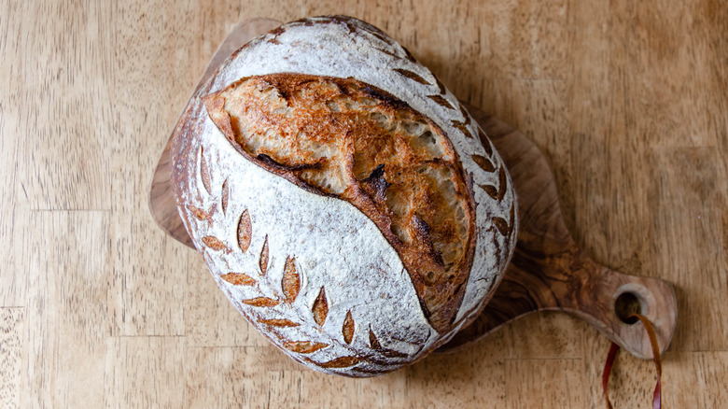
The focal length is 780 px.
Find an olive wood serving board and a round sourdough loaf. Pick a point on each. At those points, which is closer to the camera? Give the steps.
Olive wood serving board: at (534, 250), depth ~ 57.7 cm
Round sourdough loaf: at (342, 195), depth ~ 45.7 cm
Depths: 45.7 < 57.7
Closer to the camera: round sourdough loaf
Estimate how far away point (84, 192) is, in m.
0.590
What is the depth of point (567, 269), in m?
0.578
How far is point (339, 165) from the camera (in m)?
0.458
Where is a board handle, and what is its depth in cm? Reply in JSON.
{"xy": [623, 302], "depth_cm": 59.2}
